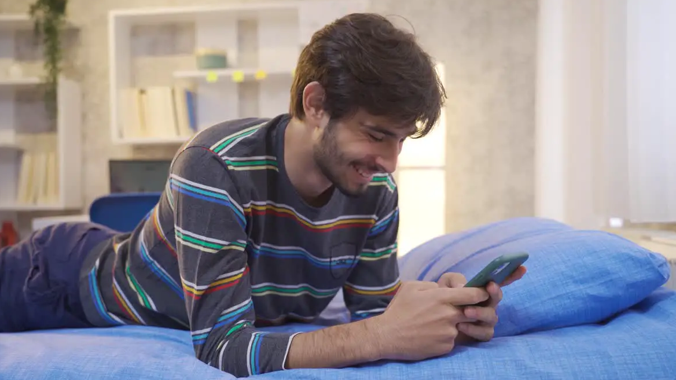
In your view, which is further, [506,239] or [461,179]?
[461,179]

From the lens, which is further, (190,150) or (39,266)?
(39,266)

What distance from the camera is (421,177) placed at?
341cm

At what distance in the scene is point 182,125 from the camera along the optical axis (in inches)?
150

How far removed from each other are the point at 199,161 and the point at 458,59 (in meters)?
3.04

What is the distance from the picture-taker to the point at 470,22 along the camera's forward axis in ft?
12.6

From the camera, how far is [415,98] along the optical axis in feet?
3.46

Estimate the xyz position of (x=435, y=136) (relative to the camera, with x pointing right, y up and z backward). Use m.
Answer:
(0.51, 0.28, -3.40)

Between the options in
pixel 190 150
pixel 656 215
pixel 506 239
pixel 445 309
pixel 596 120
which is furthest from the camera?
pixel 596 120

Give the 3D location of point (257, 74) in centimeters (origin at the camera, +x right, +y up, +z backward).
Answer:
(-45, 66, -370)

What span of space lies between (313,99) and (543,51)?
8.65 ft

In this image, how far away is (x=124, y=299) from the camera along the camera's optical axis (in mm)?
1299

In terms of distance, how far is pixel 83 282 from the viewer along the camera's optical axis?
135 centimetres

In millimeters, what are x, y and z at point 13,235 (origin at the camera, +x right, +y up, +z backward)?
(-1931, -272, -3876)

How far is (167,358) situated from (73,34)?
141 inches

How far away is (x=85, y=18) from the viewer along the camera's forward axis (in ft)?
13.3

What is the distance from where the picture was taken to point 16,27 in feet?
13.3

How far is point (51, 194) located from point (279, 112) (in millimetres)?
1451

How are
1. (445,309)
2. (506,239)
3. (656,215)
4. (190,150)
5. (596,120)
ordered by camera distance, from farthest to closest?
(596,120), (656,215), (506,239), (190,150), (445,309)

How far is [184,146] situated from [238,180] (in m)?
0.11

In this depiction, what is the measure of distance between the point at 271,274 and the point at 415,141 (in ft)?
7.38

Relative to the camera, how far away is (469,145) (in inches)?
151
